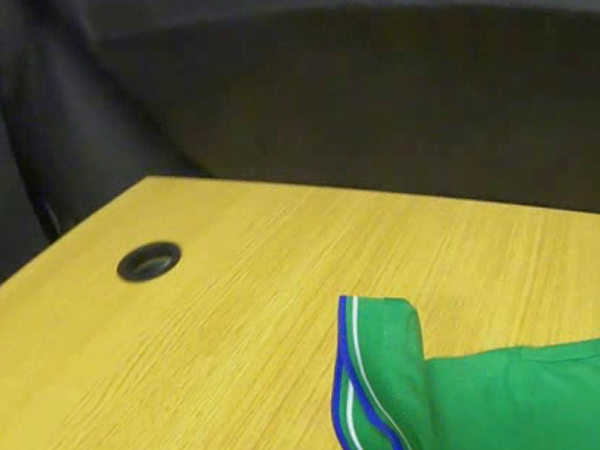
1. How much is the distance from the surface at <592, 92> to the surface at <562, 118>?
I get 26 mm.
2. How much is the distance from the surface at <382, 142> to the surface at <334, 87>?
I get 53 mm.
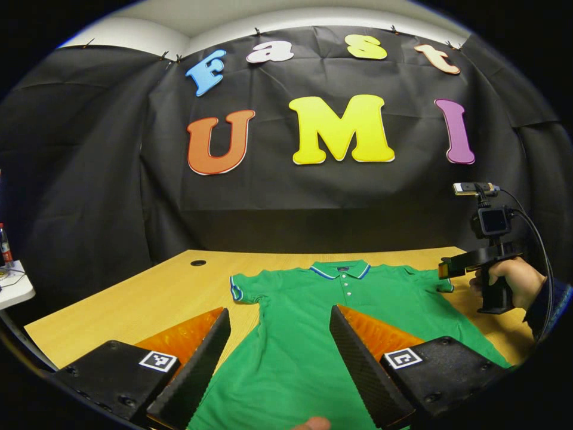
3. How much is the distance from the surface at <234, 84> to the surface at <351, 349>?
I get 926 mm.
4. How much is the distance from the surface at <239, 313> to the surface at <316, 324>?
I get 143 mm.
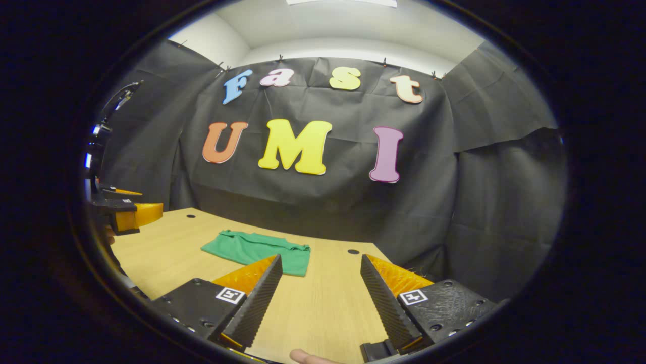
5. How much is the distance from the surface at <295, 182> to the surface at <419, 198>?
I get 628 mm.
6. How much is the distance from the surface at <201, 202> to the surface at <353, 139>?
I get 990 mm.
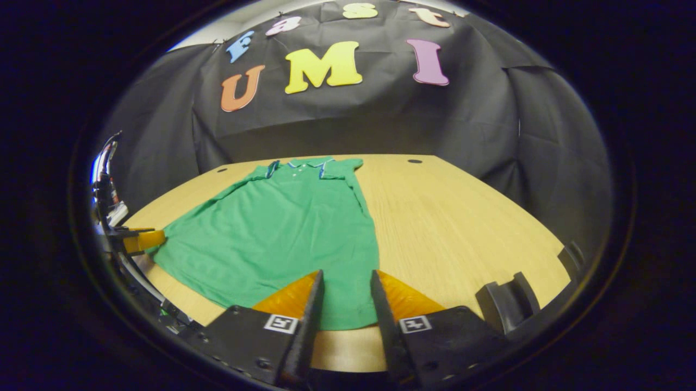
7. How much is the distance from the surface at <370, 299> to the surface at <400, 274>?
I get 48 mm.
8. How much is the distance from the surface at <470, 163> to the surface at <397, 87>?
I get 478 mm.
